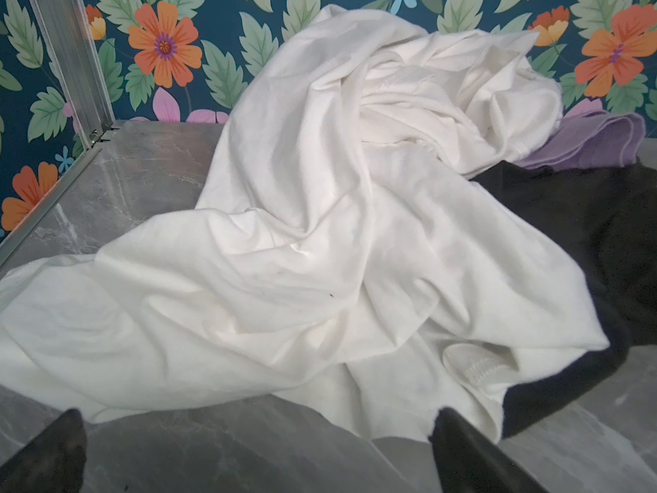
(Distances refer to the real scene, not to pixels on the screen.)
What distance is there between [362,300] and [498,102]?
0.151 meters

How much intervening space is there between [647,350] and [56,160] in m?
0.545

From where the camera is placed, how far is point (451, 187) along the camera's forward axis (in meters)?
0.192

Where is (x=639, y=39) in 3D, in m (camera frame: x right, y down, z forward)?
(0.313, -0.201, 0.420)

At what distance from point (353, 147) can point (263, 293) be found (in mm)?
97

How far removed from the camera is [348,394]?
0.616 feet

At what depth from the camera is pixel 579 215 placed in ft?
0.747

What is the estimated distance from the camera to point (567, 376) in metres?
0.197

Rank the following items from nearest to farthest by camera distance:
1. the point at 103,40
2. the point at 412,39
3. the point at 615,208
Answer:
the point at 615,208
the point at 412,39
the point at 103,40

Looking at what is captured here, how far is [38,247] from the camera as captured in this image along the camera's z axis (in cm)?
23.3

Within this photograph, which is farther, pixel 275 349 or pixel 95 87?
pixel 95 87

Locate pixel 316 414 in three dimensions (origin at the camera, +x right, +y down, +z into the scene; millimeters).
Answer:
(-8, 80, 183)

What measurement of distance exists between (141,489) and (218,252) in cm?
10.8

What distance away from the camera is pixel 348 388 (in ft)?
0.621

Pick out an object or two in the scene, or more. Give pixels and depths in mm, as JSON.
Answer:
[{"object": "small lilac cloth", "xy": [593, 140], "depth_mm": 246}, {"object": "black cloth", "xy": [620, 248], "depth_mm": 229}, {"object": "large white garment", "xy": [322, 238], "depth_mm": 208}]

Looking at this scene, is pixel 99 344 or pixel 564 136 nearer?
pixel 99 344

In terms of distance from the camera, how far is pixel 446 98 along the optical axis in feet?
0.798

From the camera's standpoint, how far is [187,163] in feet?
1.090
